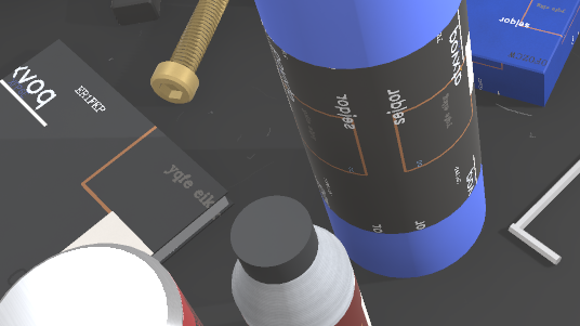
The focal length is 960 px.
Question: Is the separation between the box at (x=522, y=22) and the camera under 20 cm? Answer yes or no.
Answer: no

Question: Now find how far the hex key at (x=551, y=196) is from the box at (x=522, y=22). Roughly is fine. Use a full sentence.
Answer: The Euclidean distance from the box at (x=522, y=22) to the hex key at (x=551, y=196) measures 10 cm.

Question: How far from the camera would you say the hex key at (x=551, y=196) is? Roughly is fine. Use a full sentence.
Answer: Looking through the camera, the hex key at (x=551, y=196) is about 45 cm away.

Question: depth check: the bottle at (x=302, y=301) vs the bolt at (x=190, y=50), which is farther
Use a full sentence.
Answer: Depth comparison of the bottle at (x=302, y=301) and the bolt at (x=190, y=50): the farther is the bolt.

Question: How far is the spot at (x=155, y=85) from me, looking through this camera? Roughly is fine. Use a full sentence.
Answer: In this image, the depth of the spot at (x=155, y=85) is roughly 53 cm.

